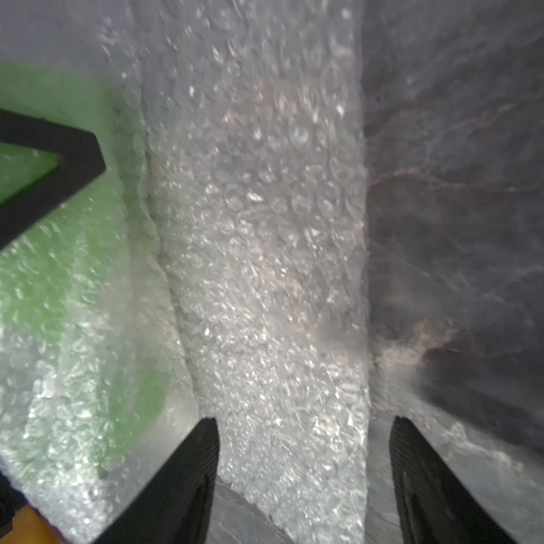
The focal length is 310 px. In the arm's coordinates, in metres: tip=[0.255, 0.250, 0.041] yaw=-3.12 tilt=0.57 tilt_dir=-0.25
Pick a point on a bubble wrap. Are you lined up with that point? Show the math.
Bubble wrap: pixel (252, 69)
Where the gripper would land: (347, 377)
Offset right in the image ~ -0.041 m
Offset up in the image ~ 0.106 m
Image right, in the arm's axes = (cos(yaw), sin(yaw)) = (cos(-3.12), sin(-3.12)) = (-1.000, -0.022)
Image up, in the arm's axes = (-sin(yaw), cos(yaw)) = (0.022, -1.000)
Move = offset right * image right + offset up * image up = -0.041 * (-1.000, -0.022) + 0.106 * (0.022, -1.000) = (0.043, -0.105) m
New position = tip + move = (0.255, 0.250) + (0.043, -0.105) = (0.298, 0.145) m
Length of the move = sqrt(0.043**2 + (-0.105)**2) = 0.113 m
Lined up (within 0.02 m)? 0.113 >= 0.02, so no
